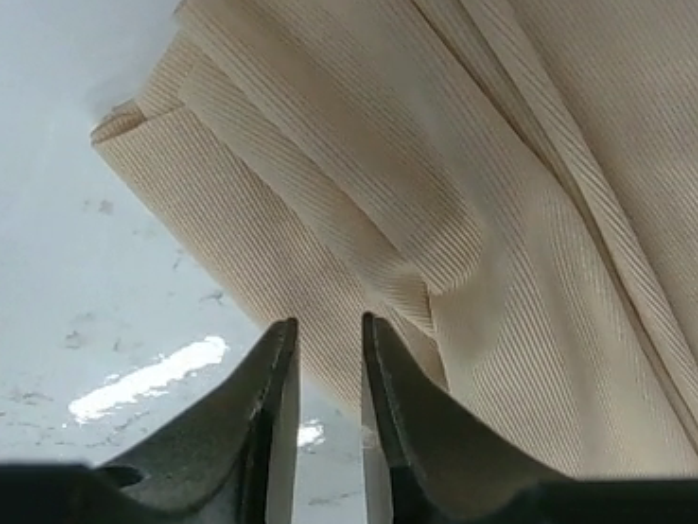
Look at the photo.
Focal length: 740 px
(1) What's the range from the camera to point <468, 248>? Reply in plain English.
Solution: Seen from the camera, point <468, 248> lies at a depth of 6 inches.
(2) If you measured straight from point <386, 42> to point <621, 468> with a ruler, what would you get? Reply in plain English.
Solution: The direct distance between point <386, 42> and point <621, 468> works out to 5 inches.
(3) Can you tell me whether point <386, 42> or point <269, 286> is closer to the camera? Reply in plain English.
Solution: Between point <386, 42> and point <269, 286>, the one closer to the camera is point <386, 42>.
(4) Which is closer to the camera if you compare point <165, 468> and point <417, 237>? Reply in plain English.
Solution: The nearer to the camera, of point <165, 468> and point <417, 237>, is point <165, 468>.
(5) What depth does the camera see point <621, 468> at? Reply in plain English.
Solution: Measured from the camera, point <621, 468> is 8 inches away.
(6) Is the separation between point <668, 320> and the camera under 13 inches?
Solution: Yep.
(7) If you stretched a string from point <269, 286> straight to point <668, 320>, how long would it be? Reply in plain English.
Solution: Taking depth into account, point <269, 286> and point <668, 320> are 4 inches apart.
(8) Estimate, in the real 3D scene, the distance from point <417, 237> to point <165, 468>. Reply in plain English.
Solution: The straight-line distance between point <417, 237> and point <165, 468> is 3 inches.
